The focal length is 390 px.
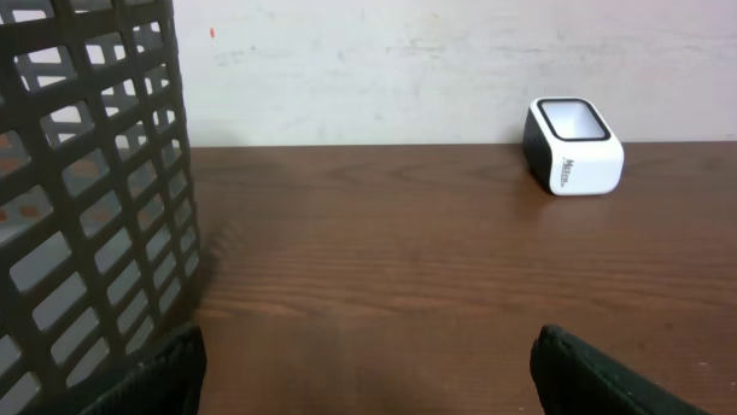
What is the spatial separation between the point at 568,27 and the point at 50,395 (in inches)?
25.16

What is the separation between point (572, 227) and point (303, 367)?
0.318m

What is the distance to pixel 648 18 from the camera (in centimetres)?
52.7

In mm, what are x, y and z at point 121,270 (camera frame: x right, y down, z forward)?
(-135, 35, 212)

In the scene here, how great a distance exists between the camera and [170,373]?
0.269 feet

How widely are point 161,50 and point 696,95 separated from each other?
0.714 metres

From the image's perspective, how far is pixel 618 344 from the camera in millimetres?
297

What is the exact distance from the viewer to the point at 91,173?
187 millimetres

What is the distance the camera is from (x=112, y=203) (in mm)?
205

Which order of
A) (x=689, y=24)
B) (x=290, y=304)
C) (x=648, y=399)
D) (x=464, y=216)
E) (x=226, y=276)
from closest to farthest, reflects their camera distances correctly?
(x=648, y=399) < (x=290, y=304) < (x=226, y=276) < (x=464, y=216) < (x=689, y=24)

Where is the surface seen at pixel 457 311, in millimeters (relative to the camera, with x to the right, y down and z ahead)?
(75, 87, 328)

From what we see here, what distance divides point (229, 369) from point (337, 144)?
397mm

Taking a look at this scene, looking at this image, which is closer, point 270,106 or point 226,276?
point 226,276

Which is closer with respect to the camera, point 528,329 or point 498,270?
point 528,329

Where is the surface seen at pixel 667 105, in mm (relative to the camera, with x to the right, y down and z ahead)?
(455, -155, 590)

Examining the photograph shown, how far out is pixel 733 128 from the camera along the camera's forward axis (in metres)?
0.613

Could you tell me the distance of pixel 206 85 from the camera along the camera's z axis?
1.838ft

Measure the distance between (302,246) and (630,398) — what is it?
14.18 inches

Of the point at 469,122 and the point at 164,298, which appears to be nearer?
the point at 164,298

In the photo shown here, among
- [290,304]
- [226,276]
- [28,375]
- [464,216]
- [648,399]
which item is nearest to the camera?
[648,399]

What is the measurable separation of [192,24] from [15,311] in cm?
47.5

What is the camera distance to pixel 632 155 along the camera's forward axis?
0.579 metres

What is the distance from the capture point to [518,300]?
1.106 ft
